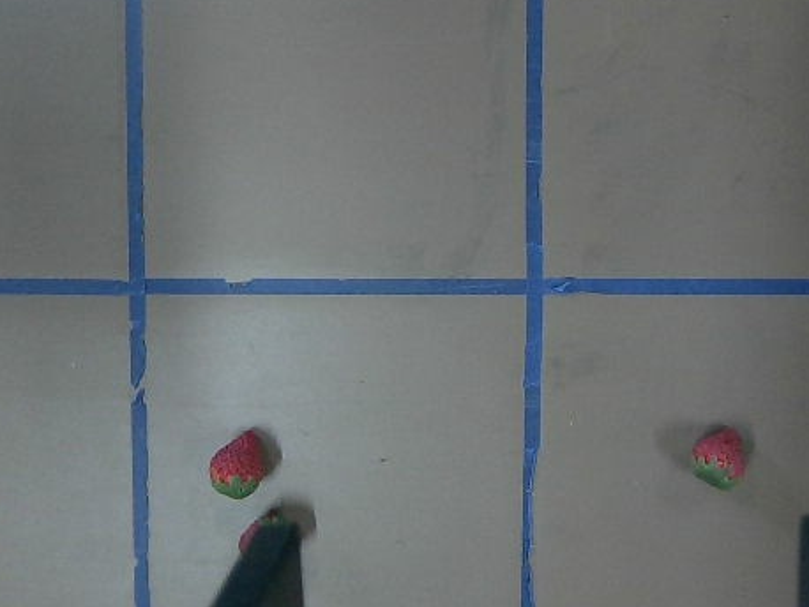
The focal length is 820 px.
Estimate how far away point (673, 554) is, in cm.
50.7
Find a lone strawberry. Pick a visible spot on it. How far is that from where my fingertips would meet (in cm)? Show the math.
Where the fingertips would meet: at (545, 539), depth ≈ 16.0 cm
Lone strawberry: at (719, 457), depth ≈ 47.6 cm
Ahead = object depth - fingertip depth = 47.6 - 16.0 = 31.6 cm
Right of the fingertips ≈ 12.5 cm
Down from the fingertips ≈ 6.6 cm
Total distance = √(ahead² + right² + down²) = √(31.6² + 12.5² + 6.6²) = 34.6 cm
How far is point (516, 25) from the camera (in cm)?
49.0
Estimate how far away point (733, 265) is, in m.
0.497
